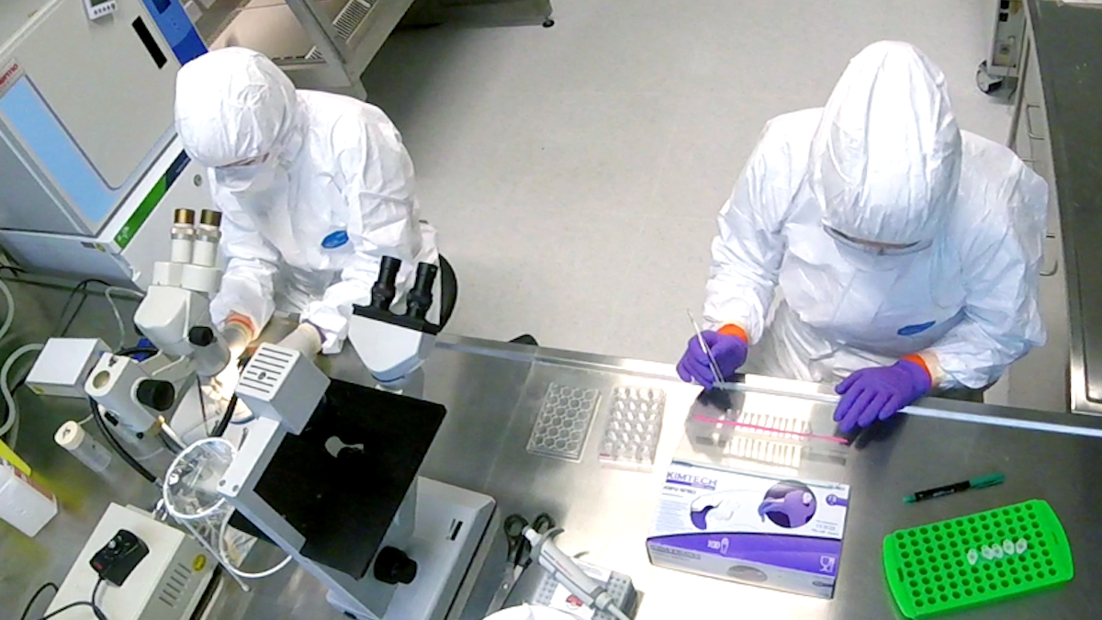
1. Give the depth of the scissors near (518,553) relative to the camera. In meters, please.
1.572
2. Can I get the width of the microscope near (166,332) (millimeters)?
212
